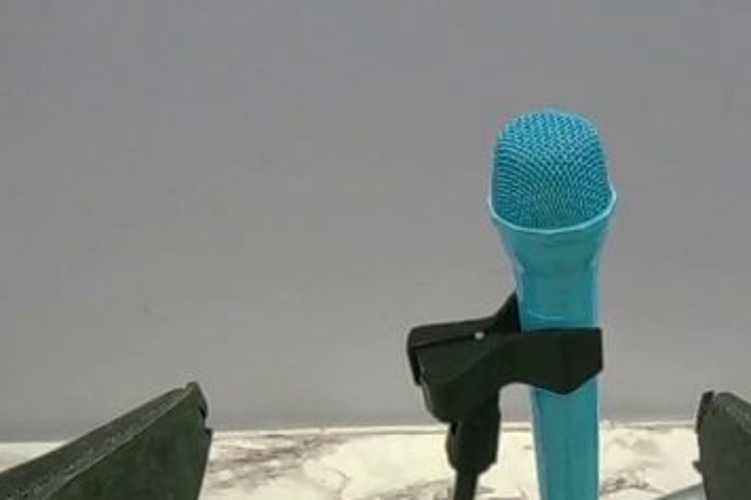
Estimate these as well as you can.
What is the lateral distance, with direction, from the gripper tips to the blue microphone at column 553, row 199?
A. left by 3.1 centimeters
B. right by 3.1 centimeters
B
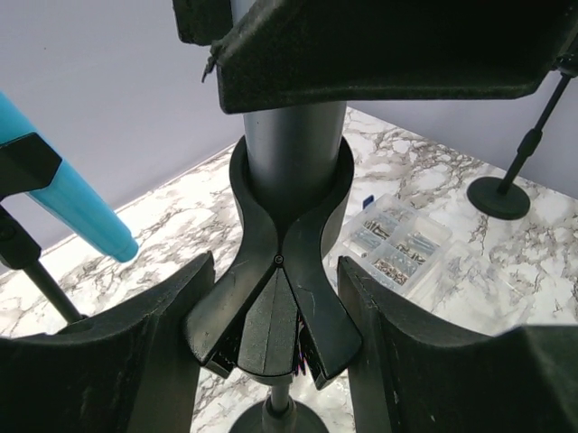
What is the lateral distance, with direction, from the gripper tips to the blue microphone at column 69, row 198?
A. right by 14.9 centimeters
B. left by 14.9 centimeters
B
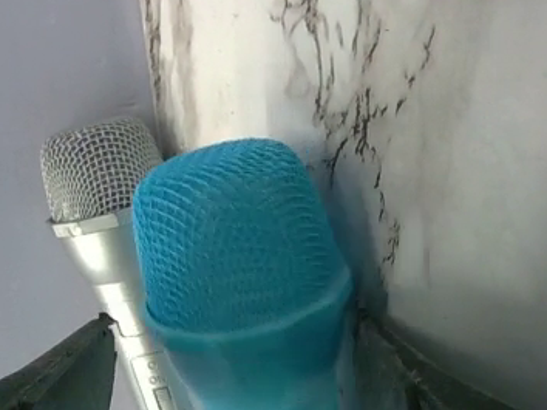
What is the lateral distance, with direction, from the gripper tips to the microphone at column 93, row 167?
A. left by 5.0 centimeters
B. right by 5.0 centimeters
A
